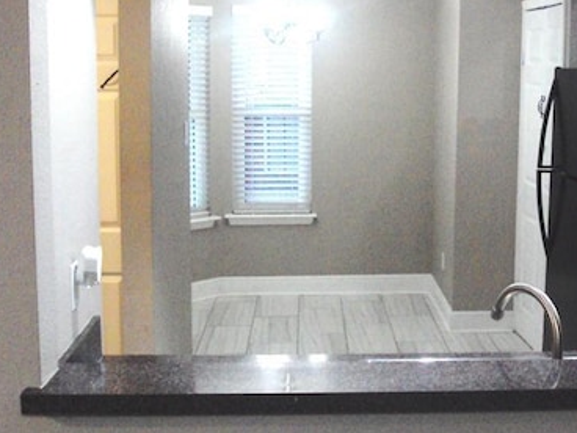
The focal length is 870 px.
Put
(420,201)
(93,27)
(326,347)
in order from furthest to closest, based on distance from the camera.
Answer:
1. (420,201)
2. (326,347)
3. (93,27)

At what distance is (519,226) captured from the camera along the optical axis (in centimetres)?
530

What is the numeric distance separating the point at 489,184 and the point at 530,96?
0.64m

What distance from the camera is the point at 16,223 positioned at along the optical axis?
1.76m

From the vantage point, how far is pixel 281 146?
622 centimetres

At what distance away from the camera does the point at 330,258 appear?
20.8 feet

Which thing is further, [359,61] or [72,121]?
[359,61]

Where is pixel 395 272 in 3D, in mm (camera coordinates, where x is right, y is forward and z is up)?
(789, 6335, -408)

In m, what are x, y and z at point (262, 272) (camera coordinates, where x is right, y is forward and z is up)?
(-0.18, 6.37, -0.40)

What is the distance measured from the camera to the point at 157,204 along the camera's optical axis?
3015 mm

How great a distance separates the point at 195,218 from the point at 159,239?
303 centimetres

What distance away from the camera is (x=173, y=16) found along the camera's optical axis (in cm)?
321

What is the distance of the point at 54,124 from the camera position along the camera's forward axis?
74.3 inches

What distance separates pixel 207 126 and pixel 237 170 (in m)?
0.39

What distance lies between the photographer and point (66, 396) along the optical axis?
1.79 meters

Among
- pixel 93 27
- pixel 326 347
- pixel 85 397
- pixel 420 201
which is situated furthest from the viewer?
pixel 420 201

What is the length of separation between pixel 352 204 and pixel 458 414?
14.8 ft

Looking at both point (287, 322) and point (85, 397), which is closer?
point (85, 397)

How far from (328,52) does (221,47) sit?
2.44 ft

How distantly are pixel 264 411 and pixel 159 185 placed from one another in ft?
4.61

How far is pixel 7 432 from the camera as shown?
1.83 m

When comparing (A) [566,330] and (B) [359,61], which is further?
(B) [359,61]

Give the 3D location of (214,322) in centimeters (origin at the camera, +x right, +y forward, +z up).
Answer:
(-48, 578, -69)
